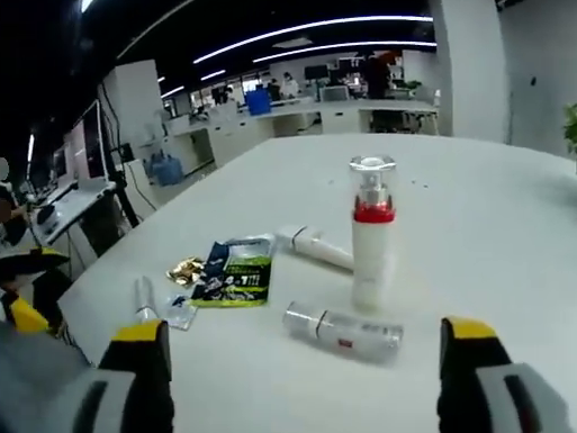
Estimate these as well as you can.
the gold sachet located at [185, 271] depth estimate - 36.4 centimeters.
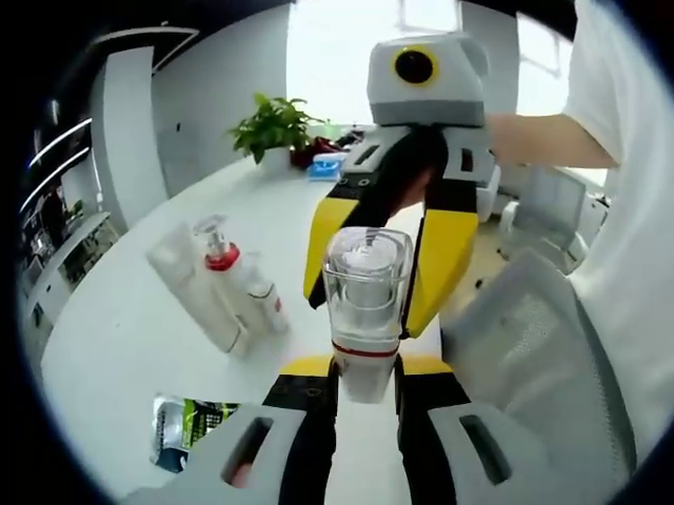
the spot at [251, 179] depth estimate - 87.1 centimeters.
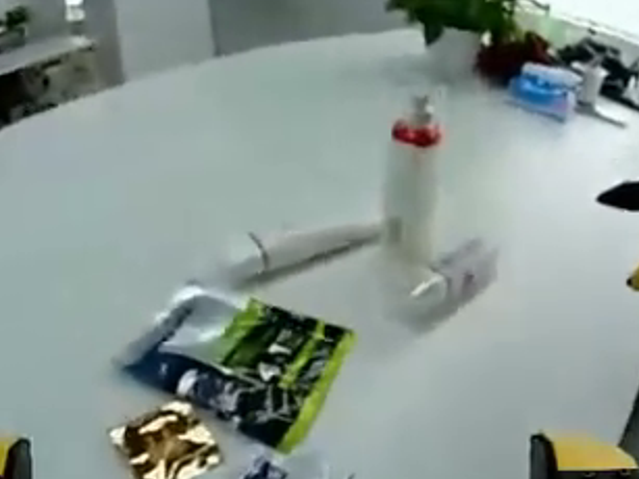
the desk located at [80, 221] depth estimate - 47.4 centimeters.
